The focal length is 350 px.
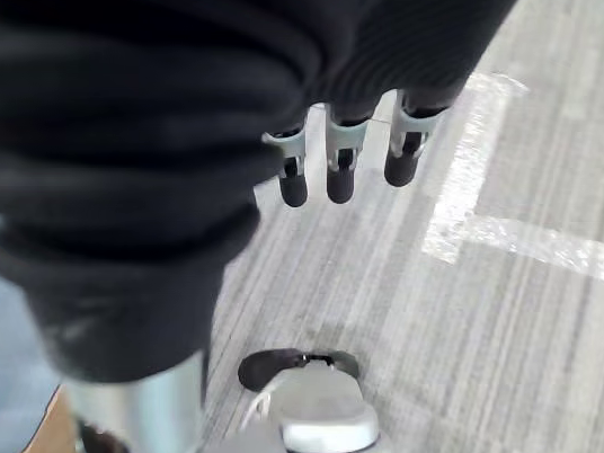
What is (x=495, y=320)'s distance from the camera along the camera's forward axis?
534mm

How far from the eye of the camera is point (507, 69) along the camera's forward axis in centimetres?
63.8

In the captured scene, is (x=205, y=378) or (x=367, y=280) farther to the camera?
(x=367, y=280)

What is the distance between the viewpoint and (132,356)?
63mm

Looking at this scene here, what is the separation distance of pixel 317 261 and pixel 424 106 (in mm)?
486

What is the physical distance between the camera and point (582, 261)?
1.777ft

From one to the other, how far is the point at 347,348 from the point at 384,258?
0.15 metres

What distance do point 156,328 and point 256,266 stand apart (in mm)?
547

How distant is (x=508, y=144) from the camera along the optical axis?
602 mm

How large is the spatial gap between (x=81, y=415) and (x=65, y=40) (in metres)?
0.07

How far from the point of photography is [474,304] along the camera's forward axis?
0.54 meters

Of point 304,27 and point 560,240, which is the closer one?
point 304,27

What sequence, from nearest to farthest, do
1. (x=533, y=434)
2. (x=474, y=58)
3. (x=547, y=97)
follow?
(x=474, y=58), (x=533, y=434), (x=547, y=97)

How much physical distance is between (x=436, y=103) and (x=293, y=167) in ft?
0.23

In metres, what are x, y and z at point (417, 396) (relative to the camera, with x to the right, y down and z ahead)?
(0.163, 0.242, 0.518)

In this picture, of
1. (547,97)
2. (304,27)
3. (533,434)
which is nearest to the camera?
(304,27)

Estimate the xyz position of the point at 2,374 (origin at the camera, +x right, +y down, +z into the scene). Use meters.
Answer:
(-0.293, 0.146, 0.317)

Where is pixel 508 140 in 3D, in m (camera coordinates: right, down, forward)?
(0.323, -0.135, 0.604)

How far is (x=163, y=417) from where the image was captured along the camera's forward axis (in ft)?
0.23

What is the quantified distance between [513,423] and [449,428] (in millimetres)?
81

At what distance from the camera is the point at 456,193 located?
1.948 ft

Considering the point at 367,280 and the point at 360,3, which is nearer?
the point at 360,3

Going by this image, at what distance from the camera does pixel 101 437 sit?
0.07 meters
